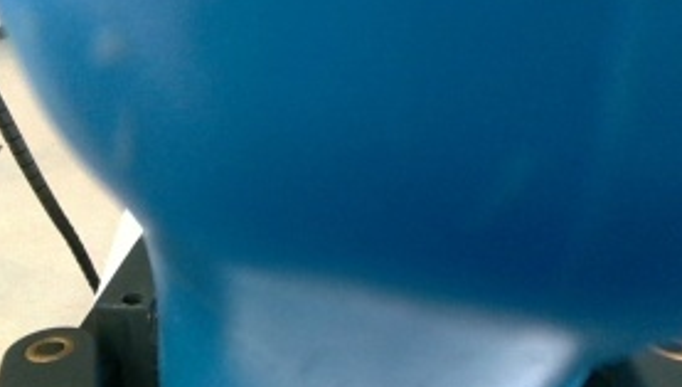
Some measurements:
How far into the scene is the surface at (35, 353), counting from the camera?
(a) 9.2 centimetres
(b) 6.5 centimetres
b
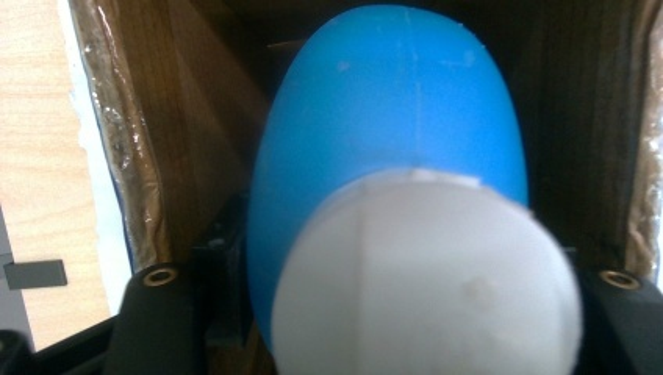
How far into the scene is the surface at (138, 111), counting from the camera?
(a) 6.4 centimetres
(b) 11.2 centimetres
a
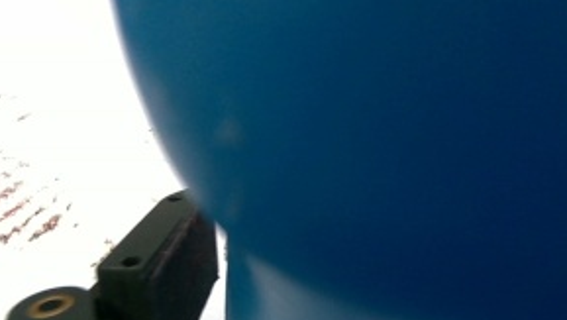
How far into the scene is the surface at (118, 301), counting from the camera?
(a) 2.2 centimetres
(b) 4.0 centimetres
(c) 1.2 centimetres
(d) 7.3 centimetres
d
